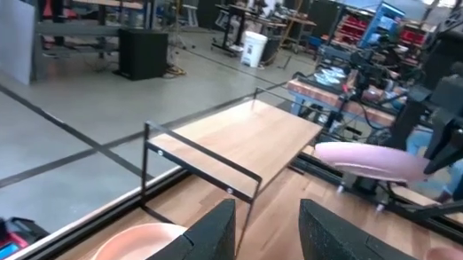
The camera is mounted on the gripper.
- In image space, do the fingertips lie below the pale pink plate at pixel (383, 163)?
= yes
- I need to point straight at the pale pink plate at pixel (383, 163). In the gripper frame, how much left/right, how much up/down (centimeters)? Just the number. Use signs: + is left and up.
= -19.1, -9.0
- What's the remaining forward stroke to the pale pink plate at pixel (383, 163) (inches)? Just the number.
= 11.7
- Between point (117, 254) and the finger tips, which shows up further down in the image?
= point (117, 254)
